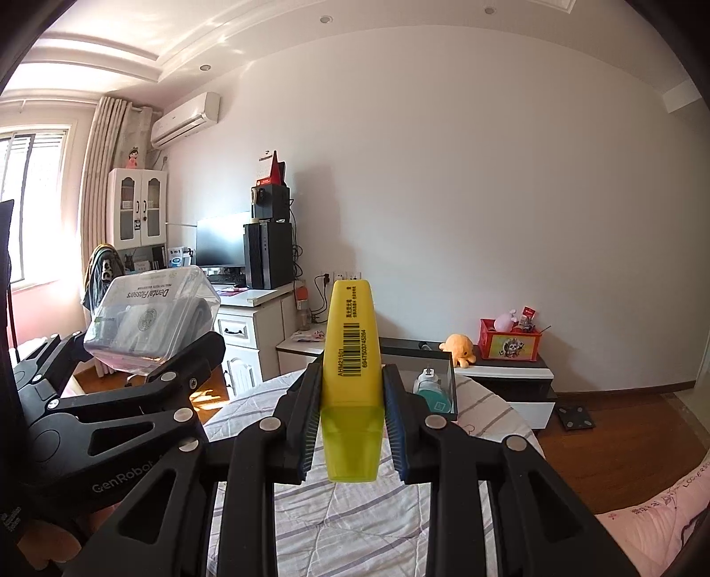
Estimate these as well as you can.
### Depth reading at the spot at pixel [327, 401]?
roughly 0.3 feet

### Please report the distance between the lens and the low cabinet at [510, 377].
roughly 3.6 feet

### depth from camera for the yellow highlighter at [350, 355]
roughly 0.4 feet

### If you measured from the camera, how much farther would the spot at pixel [191, 154] be than the spot at pixel [163, 419]?
roughly 5.7 feet

### What's the camera's distance to the teal bottle at [432, 391]?
roughly 1.4 feet

